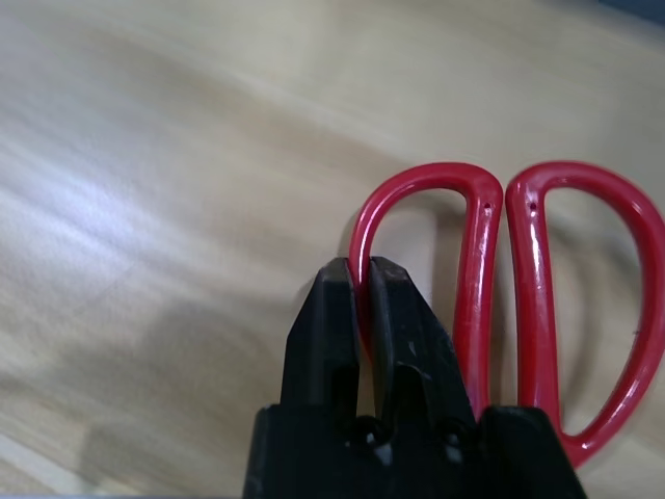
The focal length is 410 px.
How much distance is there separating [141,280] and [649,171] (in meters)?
0.18

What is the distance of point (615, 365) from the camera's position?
12.9 centimetres

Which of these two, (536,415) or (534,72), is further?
(534,72)

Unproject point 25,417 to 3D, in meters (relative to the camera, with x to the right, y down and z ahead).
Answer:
(-0.089, 0.049, 0.120)

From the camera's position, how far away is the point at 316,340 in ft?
0.27

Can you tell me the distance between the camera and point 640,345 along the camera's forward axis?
0.11m

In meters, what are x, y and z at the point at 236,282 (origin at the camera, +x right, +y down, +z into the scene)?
(-0.030, 0.011, 0.133)

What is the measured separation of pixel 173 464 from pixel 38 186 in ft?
0.34

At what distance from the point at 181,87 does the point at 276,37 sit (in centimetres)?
4.3

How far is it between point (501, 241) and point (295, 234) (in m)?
0.07

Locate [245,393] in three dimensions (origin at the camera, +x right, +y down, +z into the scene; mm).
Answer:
(-25, 43, 123)

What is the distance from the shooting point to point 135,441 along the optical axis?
118mm

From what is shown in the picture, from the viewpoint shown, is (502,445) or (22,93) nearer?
(502,445)

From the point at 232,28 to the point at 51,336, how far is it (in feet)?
0.43

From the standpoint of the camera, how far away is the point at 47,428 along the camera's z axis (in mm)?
119

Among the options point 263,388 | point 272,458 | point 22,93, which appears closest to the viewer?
point 272,458

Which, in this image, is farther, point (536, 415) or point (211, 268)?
point (211, 268)

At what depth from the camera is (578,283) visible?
13.7cm

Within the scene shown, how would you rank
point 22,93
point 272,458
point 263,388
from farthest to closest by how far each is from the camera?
point 22,93 → point 263,388 → point 272,458

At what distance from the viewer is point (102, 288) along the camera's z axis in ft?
0.43

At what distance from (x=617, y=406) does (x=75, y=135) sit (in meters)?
0.19

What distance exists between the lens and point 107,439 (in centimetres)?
11.8

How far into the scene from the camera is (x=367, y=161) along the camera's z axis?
5.80 inches
